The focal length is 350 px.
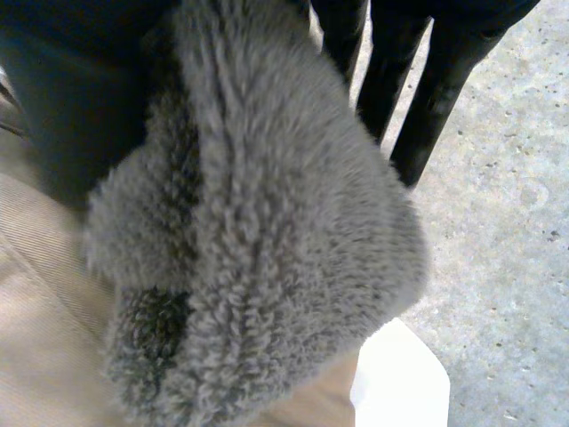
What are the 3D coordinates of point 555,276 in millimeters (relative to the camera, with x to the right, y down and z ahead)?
(326, 78, 413)

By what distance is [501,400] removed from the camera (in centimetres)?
42.7

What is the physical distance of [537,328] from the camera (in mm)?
417

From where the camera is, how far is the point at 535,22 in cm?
44.5

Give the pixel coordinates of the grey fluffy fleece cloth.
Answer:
[267, 221]

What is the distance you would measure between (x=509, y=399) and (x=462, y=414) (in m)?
0.059

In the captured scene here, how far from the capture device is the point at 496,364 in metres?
0.433

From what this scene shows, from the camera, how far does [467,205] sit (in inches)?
18.22

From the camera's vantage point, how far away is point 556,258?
1.358 feet

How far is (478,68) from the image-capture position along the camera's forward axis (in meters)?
0.470

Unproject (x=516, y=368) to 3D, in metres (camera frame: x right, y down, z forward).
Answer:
(0.286, 0.193, 0.423)

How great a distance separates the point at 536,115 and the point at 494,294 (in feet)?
0.762

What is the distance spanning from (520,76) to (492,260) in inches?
9.41

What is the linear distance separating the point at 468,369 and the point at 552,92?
36.3cm

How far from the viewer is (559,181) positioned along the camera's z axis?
1.375 feet
